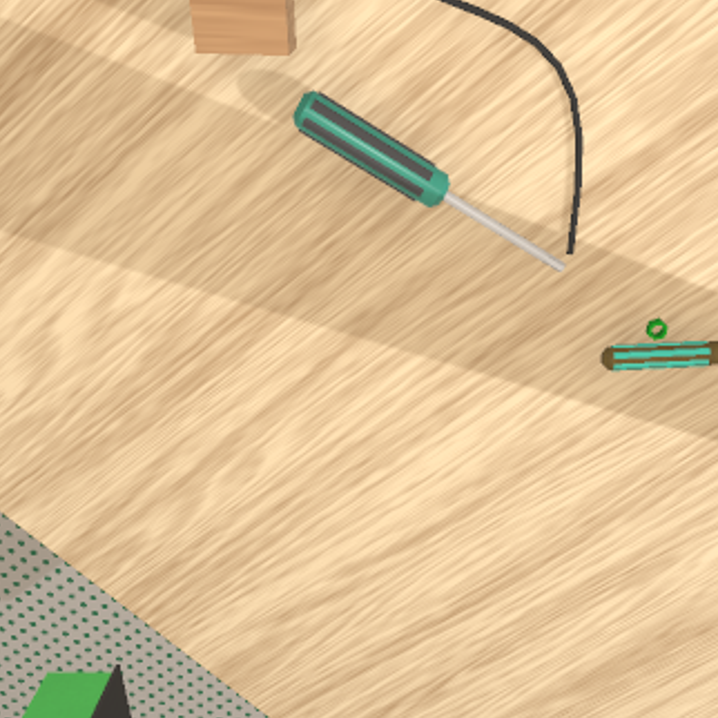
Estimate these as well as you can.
What depth does the camera see the nut seen at (656, 335) at (millimetres)?
=> 435
Estimate how far the nut seen at (656, 335) lies from the screwdriver seen at (393, 163) in the physical scene. (Unit: millimetres)
=> 162
how far between the block seen at (244, 18) and the spot at (284, 123)
(Unit: millimetres)
=> 53
Is the block seen at (244, 18) located more distant from the camera compared to the spot at (99, 168)? True or false?
=> false
